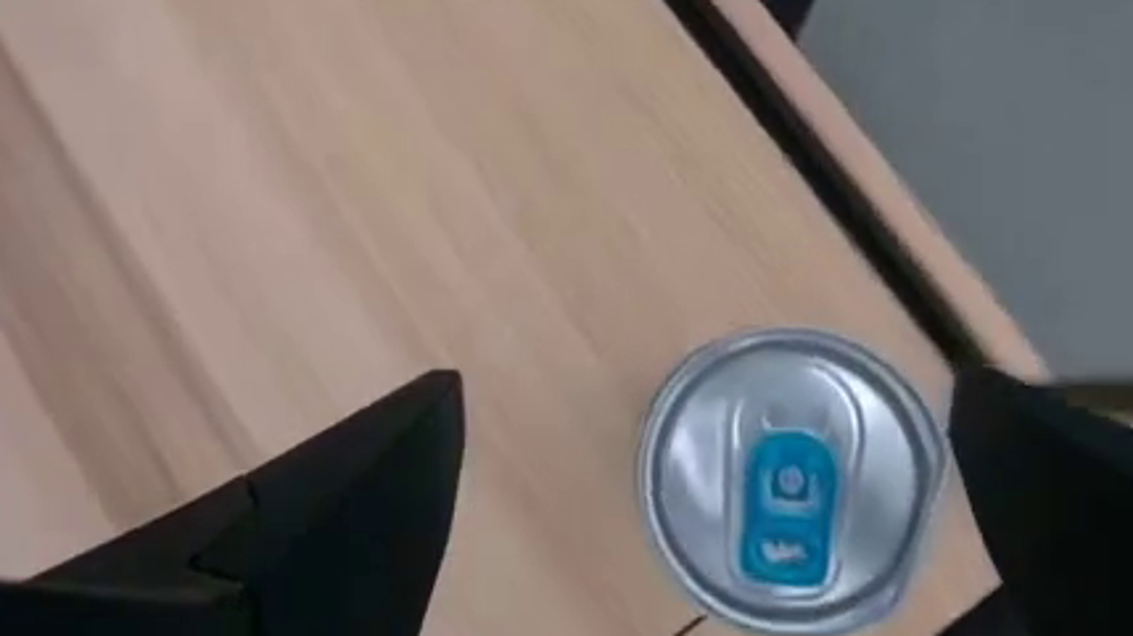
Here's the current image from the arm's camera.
Let's figure out how wide the can is. Measure in mm. Use a full sentence.
The can measures 54 mm across.
Looking at this photo, what's the depth of the can? Measure in mm. Use a full sentence.
Measured from the camera, the can is 148 mm away.
